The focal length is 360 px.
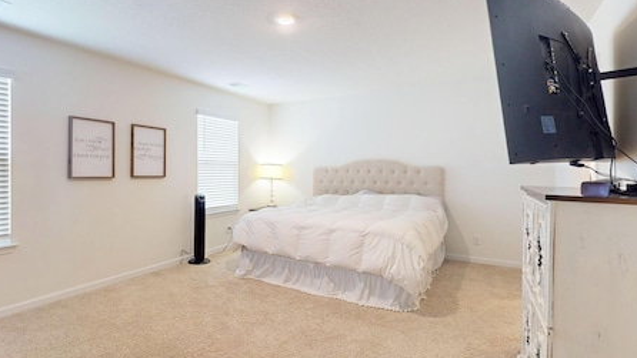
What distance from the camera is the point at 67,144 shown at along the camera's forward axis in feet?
9.94

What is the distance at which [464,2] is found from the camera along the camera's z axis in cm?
246

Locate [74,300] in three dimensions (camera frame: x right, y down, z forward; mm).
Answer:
(-2187, 1086, 2988)

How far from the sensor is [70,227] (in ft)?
10.1

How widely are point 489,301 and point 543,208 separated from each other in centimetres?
220

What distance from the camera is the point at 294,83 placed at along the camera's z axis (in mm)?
4586

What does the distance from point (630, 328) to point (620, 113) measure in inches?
52.1

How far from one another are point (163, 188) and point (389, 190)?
9.83 feet

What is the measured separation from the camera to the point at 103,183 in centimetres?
338

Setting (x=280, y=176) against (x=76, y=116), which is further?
(x=280, y=176)

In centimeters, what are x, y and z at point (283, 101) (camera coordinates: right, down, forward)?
(-61, -128, 584)

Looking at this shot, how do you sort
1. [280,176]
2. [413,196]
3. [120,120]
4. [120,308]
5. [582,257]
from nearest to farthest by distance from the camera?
[582,257]
[120,308]
[120,120]
[413,196]
[280,176]

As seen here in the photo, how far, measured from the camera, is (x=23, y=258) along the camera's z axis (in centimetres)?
273

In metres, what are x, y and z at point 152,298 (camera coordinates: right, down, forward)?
(-1.52, 1.08, 3.10)

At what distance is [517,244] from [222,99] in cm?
419

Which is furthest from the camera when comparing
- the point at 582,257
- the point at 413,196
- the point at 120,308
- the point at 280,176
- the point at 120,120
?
the point at 280,176

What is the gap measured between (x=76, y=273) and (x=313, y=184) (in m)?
3.41

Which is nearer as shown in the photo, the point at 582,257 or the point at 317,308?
the point at 582,257

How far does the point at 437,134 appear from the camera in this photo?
489 centimetres

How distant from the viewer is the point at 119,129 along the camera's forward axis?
3.51 meters

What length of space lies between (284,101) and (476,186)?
3.07 m

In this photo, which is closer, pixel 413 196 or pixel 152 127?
pixel 152 127

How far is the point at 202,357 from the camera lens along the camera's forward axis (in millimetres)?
2217
